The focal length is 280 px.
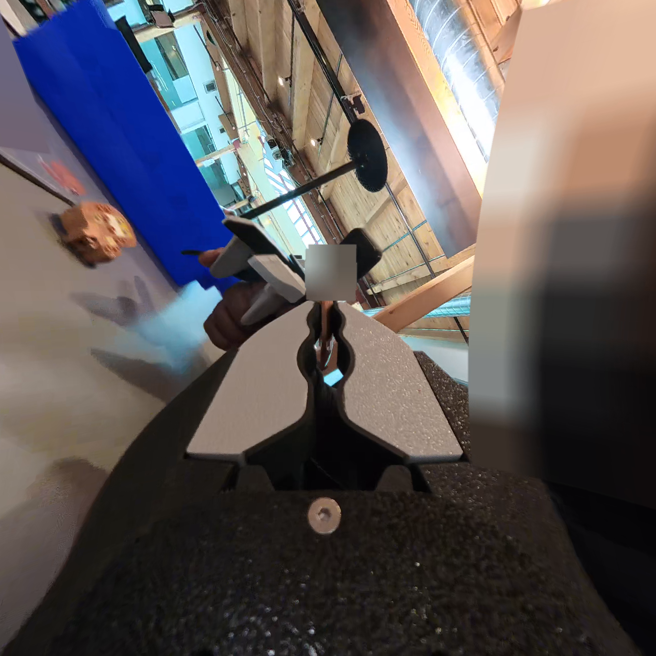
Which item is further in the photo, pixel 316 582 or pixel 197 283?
pixel 197 283

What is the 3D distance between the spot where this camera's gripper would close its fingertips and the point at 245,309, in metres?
0.144

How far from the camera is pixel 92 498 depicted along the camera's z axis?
0.104 metres

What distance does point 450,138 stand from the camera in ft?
7.338

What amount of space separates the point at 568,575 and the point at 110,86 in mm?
466

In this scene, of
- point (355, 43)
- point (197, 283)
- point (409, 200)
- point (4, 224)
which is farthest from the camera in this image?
point (409, 200)

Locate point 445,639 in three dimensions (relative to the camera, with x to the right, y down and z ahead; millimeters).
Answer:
(16, 42, 37)

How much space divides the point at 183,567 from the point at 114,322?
0.626 feet

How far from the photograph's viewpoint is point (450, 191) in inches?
88.89

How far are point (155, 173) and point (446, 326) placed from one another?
514.9cm

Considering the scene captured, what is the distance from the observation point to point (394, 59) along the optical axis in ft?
7.037

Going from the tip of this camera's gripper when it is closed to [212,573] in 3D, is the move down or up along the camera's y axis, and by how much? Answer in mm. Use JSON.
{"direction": "down", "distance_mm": 49}

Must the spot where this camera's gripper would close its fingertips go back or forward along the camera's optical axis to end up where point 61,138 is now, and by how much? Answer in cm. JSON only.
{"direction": "forward", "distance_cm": 12.7}

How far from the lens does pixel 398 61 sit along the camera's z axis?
2.151 metres

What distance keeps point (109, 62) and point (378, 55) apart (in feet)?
8.769

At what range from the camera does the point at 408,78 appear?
2.168 meters

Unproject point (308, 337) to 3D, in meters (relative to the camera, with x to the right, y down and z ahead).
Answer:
(-0.007, 0.003, 0.101)

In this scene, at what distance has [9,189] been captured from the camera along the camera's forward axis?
0.157m

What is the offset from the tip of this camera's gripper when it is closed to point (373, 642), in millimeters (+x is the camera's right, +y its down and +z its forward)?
(7, 53, -106)

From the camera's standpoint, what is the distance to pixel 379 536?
46mm

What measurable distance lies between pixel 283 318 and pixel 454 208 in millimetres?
2595

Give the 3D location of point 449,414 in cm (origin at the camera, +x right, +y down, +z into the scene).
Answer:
(3.2, 2.3, 7.2)

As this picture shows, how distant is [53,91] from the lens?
282mm

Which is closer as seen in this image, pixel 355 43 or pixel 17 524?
pixel 17 524

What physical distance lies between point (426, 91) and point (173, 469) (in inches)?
117.49

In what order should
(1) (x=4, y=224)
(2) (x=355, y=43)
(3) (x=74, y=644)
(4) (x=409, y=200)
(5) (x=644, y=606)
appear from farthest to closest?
(4) (x=409, y=200)
(2) (x=355, y=43)
(5) (x=644, y=606)
(1) (x=4, y=224)
(3) (x=74, y=644)
